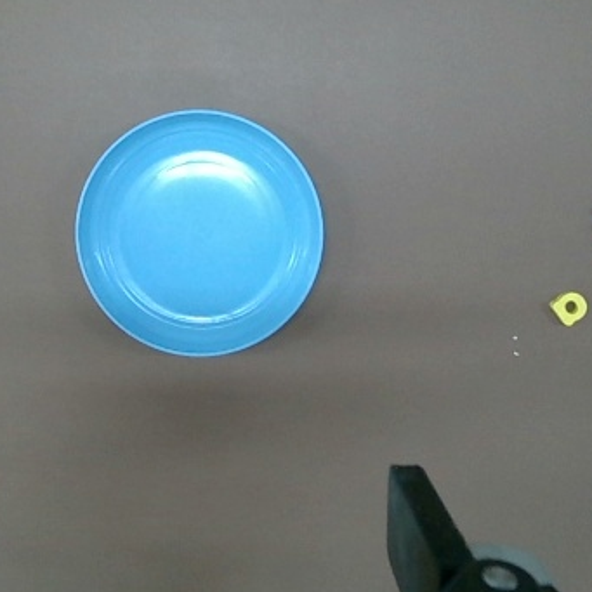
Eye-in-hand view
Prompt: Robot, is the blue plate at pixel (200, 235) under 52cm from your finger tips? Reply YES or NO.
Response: YES

